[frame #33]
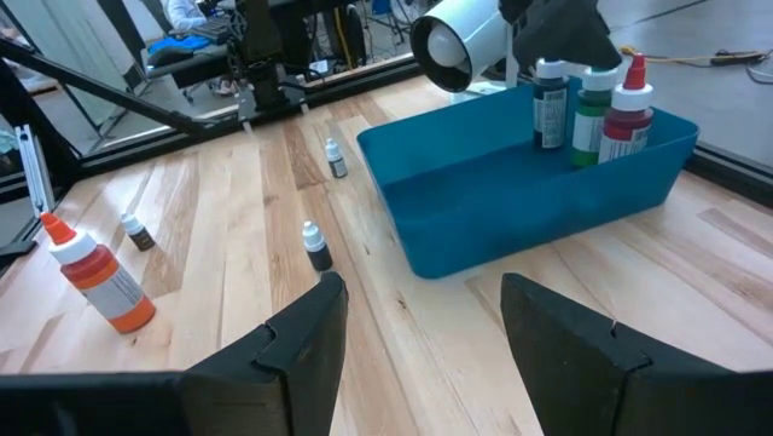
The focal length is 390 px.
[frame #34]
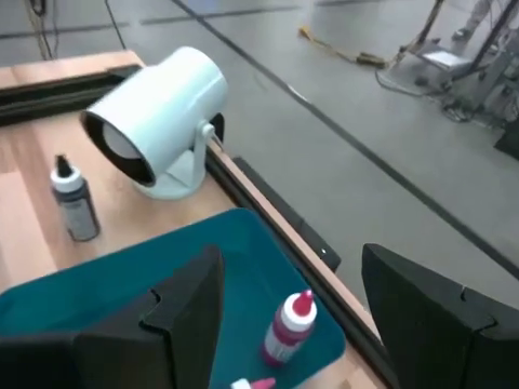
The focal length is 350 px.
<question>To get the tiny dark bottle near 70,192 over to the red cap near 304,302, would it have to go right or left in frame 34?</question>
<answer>right</answer>
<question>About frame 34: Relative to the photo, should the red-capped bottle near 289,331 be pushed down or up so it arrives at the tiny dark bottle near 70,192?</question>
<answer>up</answer>
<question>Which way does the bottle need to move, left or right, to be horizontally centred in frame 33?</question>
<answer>right</answer>
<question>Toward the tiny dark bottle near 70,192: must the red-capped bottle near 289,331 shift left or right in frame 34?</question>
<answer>left</answer>
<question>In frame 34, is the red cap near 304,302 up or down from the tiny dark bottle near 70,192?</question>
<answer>down</answer>
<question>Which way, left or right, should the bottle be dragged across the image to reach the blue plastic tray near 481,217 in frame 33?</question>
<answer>right</answer>
